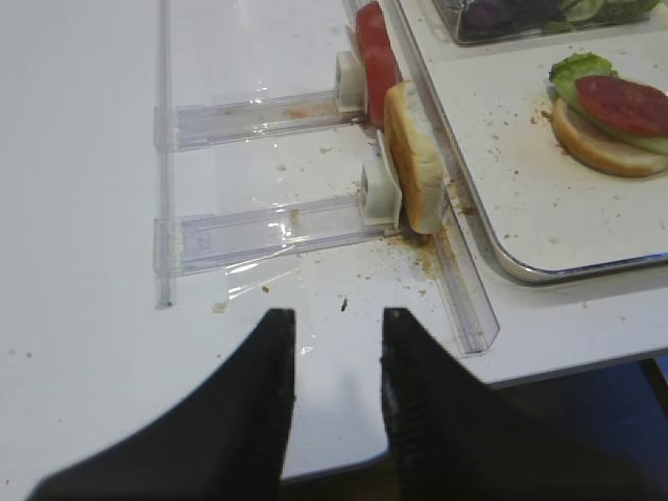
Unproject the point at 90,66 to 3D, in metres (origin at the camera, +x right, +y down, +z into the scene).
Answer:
(-0.199, -0.130, 0.419)

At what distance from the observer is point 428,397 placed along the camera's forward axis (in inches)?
3.07

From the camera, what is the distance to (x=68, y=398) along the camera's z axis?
27.2 centimetres

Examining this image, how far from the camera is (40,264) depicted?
31.7 centimetres

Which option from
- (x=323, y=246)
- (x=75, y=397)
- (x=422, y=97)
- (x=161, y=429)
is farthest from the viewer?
(x=422, y=97)

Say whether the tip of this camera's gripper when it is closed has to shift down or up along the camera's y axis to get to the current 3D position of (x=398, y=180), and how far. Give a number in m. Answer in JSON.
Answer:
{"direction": "up", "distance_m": 0.054}

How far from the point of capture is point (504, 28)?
42.1cm

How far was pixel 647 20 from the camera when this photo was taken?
0.440 m

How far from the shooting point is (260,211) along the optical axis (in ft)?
1.108

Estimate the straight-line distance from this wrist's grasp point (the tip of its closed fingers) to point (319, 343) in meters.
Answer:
0.171

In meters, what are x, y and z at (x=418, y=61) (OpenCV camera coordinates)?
(0.067, -0.133, 0.415)

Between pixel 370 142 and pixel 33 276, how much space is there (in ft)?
0.769

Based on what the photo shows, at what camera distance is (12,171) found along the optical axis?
1.176 ft

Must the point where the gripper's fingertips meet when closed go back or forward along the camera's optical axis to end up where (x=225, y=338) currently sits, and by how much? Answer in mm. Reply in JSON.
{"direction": "forward", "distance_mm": 168}

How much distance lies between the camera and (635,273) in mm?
310

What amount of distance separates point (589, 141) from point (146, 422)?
32.0cm

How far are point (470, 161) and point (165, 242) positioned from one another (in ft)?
0.693

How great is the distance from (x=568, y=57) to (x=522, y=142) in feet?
0.256

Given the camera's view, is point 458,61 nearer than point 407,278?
No

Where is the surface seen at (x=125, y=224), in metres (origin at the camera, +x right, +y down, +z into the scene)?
(-0.136, -0.001, 0.332)

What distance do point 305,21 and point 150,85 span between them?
14.4 centimetres

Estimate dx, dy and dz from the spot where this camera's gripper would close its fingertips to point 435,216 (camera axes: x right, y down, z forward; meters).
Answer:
(0.054, -0.033, 0.158)

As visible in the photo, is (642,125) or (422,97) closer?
(642,125)

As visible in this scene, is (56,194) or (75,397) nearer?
(75,397)

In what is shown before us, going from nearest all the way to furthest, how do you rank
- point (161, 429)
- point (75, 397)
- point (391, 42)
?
point (161, 429) < point (75, 397) < point (391, 42)

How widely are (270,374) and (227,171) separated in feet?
0.931

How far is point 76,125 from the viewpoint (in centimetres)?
38.2
